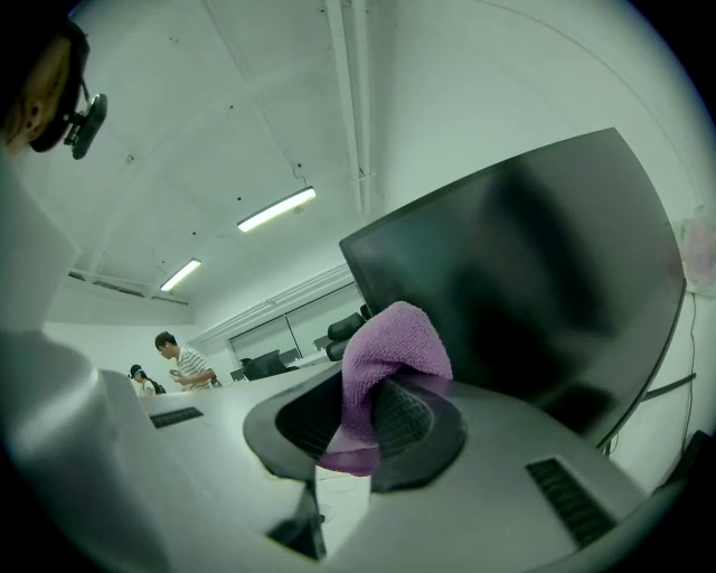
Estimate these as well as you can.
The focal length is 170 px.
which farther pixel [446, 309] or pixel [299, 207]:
Pixel [299, 207]
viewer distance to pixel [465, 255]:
10cm
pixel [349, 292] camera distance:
370cm
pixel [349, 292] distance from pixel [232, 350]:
345cm
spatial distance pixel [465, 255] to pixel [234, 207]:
326cm
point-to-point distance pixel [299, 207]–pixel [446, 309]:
271cm
